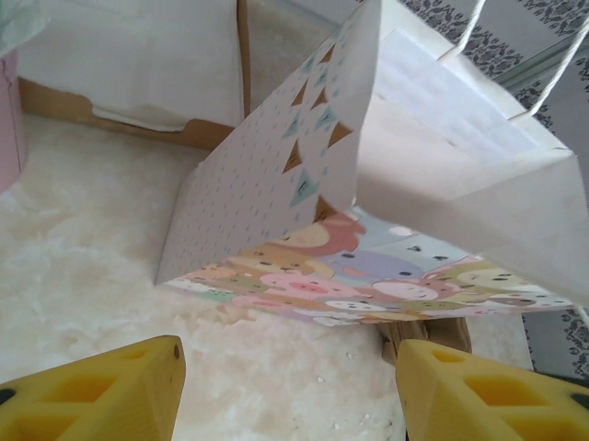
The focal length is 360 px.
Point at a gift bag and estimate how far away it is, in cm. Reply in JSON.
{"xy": [469, 190], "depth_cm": 32.1}
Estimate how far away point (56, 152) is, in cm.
31.8
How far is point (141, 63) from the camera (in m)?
0.33
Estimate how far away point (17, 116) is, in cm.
23.4
